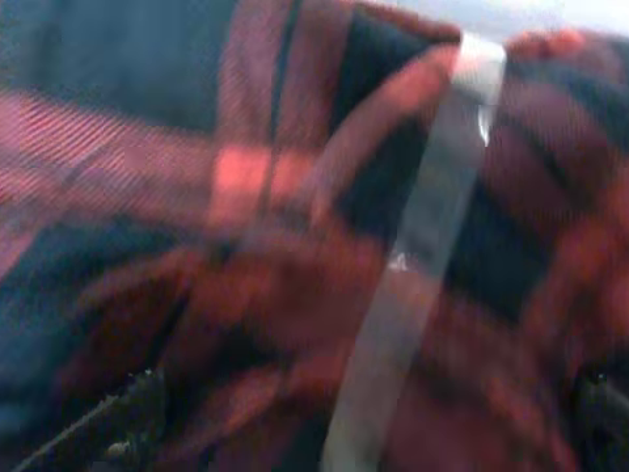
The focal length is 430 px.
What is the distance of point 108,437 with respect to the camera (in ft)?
0.27

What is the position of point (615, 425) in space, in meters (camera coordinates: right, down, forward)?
(0.053, 0.033, 0.069)

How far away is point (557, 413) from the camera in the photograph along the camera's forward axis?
86 mm

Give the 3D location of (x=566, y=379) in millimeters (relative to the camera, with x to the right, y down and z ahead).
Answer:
(57, 33, 91)

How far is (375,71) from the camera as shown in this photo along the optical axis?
0.11 metres

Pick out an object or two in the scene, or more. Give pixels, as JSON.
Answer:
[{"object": "pale strip", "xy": [423, 224]}]

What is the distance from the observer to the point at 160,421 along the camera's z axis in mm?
100

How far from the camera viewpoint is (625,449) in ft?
0.22

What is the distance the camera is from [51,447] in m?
0.07

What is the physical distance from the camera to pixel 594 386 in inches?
3.03

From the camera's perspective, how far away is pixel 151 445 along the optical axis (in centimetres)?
9.7
